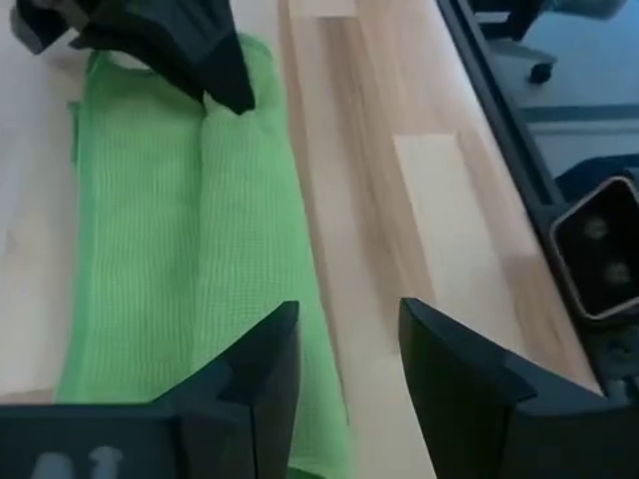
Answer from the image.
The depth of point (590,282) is 0.179 m.
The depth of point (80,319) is 0.160 m.
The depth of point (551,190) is 0.224 m.
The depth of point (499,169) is 0.231 m.
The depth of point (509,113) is 0.253 m.
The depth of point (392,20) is 0.291 m.
